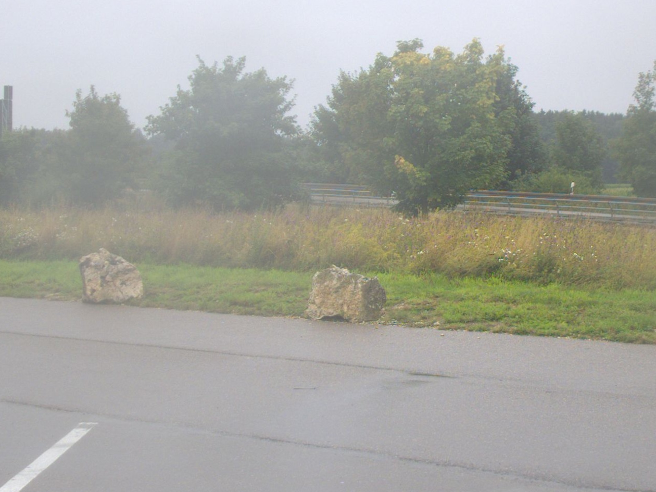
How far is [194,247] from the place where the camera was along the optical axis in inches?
1055

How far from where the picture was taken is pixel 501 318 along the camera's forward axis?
19526mm

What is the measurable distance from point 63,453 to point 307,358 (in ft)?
17.6

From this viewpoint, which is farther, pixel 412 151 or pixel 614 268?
pixel 412 151

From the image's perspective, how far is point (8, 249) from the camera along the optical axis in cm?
3055

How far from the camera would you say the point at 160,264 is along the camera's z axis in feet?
88.8

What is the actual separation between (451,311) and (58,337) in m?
4.47

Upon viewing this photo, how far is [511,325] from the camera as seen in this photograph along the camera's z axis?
63.1 ft

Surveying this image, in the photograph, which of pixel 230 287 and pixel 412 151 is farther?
pixel 412 151

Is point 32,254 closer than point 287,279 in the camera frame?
No

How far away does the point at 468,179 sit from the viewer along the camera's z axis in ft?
182

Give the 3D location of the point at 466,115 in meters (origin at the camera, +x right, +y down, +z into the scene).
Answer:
(4.33, -4.06, 55.99)

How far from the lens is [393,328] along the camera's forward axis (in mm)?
19677

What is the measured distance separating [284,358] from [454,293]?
514cm

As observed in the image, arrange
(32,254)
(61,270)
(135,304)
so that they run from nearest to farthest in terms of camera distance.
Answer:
(135,304), (61,270), (32,254)

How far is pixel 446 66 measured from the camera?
183 feet

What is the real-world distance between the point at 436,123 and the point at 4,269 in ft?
93.8

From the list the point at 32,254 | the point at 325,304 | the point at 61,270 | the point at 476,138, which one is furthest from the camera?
the point at 476,138

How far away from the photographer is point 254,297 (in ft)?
73.4

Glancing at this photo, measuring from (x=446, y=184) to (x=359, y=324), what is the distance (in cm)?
3625

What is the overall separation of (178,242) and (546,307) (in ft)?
33.0

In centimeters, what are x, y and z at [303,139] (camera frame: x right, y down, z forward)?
(-109, -467, 7856)

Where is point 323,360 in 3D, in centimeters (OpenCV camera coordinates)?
(-4, 103, 1613)
